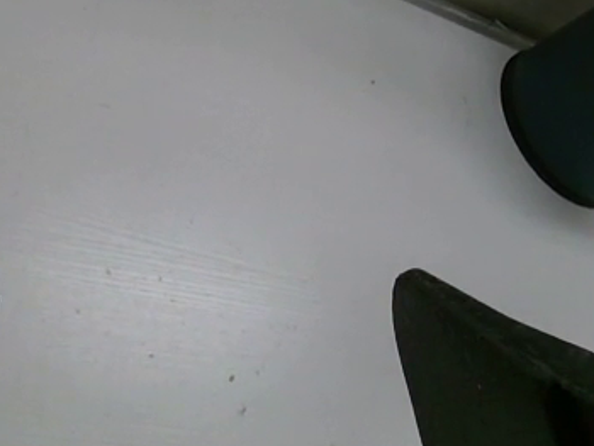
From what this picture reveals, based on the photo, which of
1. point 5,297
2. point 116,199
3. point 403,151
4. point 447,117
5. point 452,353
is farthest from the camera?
point 447,117

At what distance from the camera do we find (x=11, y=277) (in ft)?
1.526

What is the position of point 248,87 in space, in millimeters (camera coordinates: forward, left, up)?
(650, 49, 133)

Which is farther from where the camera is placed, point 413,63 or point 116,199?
point 413,63

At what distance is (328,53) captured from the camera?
2.394 ft

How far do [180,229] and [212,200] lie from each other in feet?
0.145

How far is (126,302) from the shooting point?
50.8cm

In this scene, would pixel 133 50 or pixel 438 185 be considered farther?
pixel 438 185

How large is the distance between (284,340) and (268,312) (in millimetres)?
26

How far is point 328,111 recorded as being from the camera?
2.292 ft

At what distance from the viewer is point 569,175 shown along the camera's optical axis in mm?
841

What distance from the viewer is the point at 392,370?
2.063ft

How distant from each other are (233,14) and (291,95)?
4.05 inches

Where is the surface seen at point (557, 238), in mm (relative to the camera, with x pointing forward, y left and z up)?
(833, -308, -18)

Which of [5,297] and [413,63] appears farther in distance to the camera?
[413,63]

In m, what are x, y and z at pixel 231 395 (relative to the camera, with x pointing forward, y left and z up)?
(0.531, 0.053, -0.138)

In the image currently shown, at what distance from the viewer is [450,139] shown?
789 millimetres

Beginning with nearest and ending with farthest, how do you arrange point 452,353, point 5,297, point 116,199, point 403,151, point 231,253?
point 452,353 < point 5,297 < point 116,199 < point 231,253 < point 403,151

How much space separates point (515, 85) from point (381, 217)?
0.308 metres

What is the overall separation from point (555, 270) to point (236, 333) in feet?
1.428

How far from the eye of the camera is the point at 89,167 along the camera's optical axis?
529 mm

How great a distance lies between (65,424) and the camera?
45.3 centimetres

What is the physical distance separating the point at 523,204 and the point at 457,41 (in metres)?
0.223
